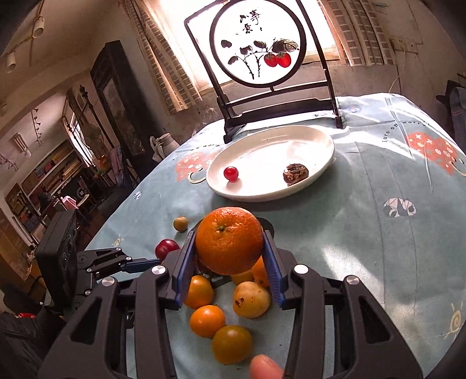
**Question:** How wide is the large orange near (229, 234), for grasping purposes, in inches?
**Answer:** About 1.6 in

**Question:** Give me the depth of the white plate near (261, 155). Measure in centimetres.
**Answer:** About 38.8 cm

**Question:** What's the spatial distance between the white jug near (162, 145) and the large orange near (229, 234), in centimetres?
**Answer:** About 115.8 cm

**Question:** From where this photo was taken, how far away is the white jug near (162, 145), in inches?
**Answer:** About 43.8 in

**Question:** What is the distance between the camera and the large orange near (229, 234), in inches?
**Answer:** About 3.9 in

